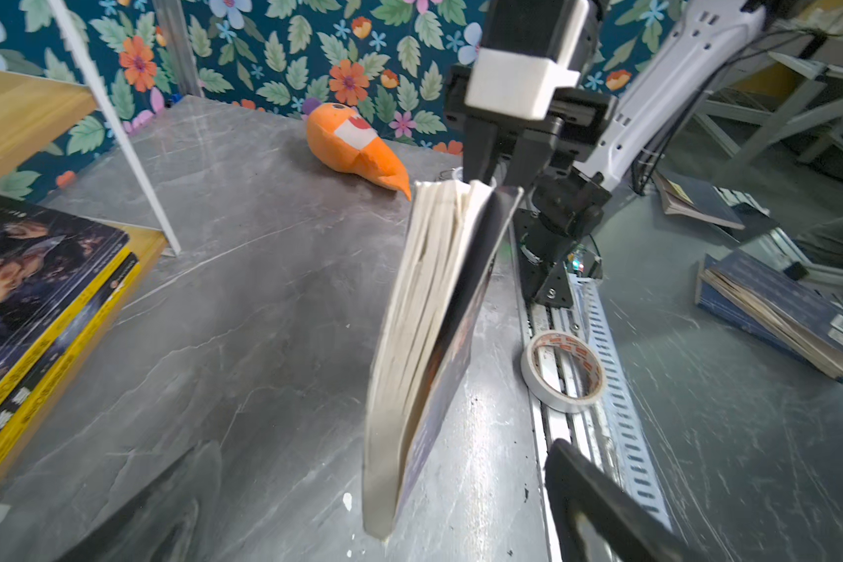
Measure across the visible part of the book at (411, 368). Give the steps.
Real size ≈ 14.1 cm
Opposite edges: (363, 522), (471, 182)
Size in the image = √((471 − 363)² + (522 − 182)²) = 357 px
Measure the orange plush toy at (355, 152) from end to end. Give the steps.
Real size ≈ 18.6 cm
Opposite edges: (312, 108), (389, 188)
Size in the image = √((389 − 312)² + (188 − 108)²) = 111 px
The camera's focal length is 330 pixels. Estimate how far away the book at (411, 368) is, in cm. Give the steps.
Distance = focal length × real size ÷ size in the image = 330 × 14.1 ÷ 357 = 13.0 cm
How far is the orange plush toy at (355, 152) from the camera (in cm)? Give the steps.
Distance = focal length × real size ÷ size in the image = 330 × 18.6 ÷ 111 = 55.3 cm
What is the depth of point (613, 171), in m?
0.394
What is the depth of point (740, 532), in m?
0.335
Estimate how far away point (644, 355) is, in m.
0.453
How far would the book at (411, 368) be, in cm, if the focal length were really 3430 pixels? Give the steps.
Distance = focal length × real size ÷ size in the image = 3430 × 14.1 ÷ 357 = 135.5 cm
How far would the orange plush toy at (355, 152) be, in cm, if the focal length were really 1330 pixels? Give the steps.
Distance = focal length × real size ÷ size in the image = 1330 × 18.6 ÷ 111 = 222.9 cm
